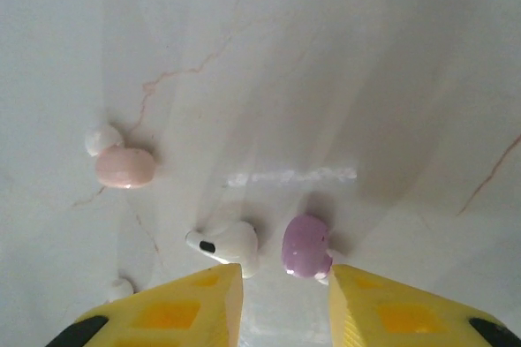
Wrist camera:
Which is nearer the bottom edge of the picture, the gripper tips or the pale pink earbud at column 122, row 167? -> the gripper tips
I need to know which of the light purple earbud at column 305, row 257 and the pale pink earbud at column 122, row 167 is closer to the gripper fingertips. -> light purple earbud
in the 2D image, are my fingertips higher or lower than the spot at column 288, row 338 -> higher
